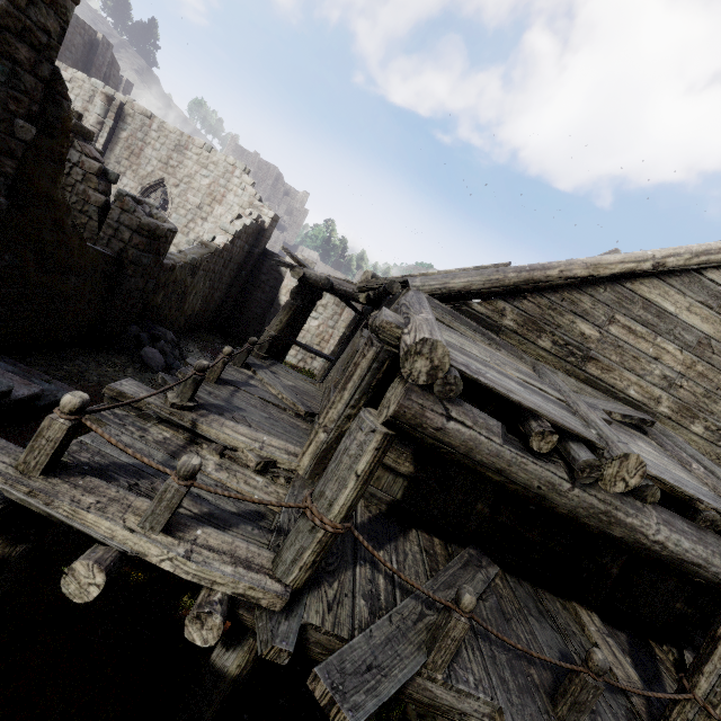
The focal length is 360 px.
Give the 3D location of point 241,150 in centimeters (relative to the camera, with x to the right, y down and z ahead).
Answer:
(-2438, -4309, 7394)

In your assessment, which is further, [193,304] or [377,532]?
[193,304]

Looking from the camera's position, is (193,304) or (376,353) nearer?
(376,353)

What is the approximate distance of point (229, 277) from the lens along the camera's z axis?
19703mm

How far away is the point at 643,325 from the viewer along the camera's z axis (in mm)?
5703

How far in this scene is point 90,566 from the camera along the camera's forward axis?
107 inches

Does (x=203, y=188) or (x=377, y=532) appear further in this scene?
(x=203, y=188)

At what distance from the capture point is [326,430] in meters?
5.14

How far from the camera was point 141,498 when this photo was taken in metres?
3.42

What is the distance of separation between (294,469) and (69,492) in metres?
2.65

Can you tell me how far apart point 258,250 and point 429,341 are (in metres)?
19.7

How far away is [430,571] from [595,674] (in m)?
1.85

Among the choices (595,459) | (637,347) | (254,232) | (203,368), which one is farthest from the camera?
(254,232)

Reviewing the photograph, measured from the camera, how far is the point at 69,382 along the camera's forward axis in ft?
29.3

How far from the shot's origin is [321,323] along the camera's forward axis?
23.4m

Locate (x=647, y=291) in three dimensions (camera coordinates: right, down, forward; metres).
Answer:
(4.46, -1.08, 5.61)

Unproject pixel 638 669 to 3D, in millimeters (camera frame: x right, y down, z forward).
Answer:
(3942, 4390, 5117)

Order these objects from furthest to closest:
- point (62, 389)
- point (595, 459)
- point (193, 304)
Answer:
1. point (193, 304)
2. point (62, 389)
3. point (595, 459)

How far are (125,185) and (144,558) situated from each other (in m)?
23.5

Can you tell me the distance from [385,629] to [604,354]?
5112 millimetres

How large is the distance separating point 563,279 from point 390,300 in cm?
295

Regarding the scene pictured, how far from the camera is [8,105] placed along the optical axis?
604 centimetres

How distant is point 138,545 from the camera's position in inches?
117
